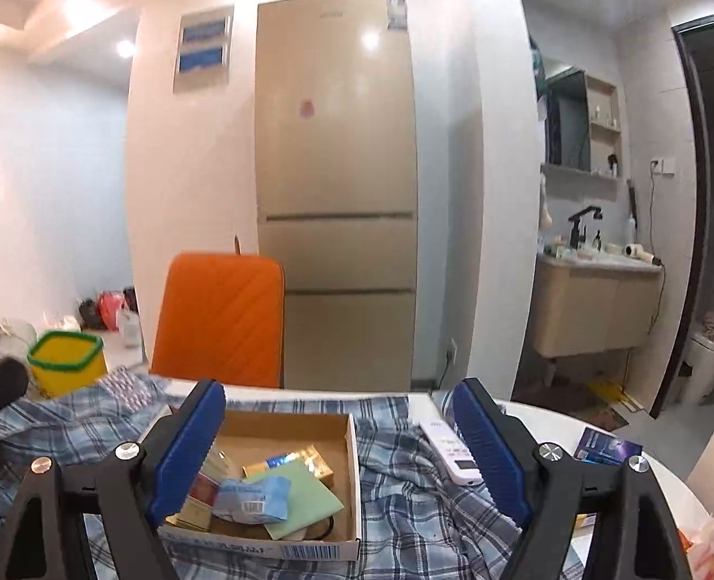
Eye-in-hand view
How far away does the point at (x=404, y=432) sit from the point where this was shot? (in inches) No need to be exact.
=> Close to 16 in.
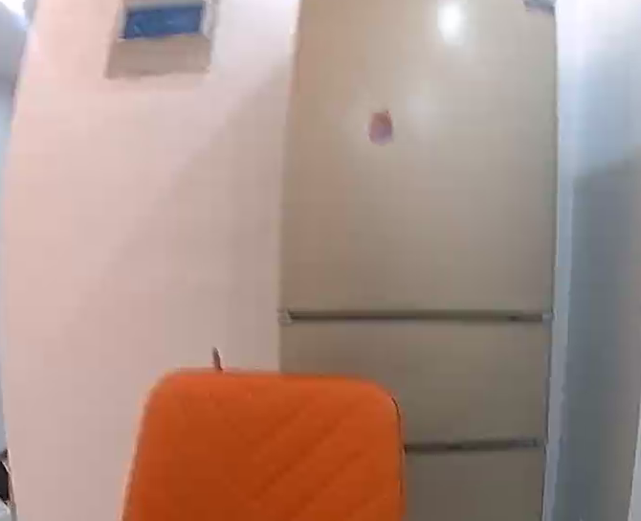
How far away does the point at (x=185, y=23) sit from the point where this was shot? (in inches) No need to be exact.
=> Close to 65 in.
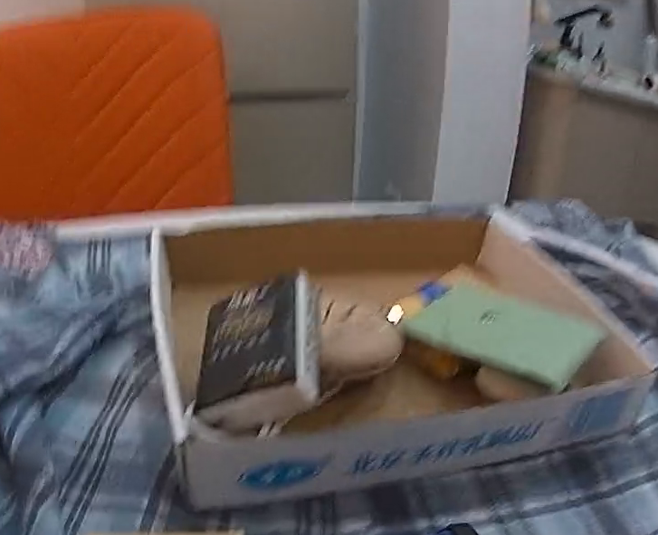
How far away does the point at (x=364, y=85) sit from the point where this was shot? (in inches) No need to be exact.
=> Close to 66 in.
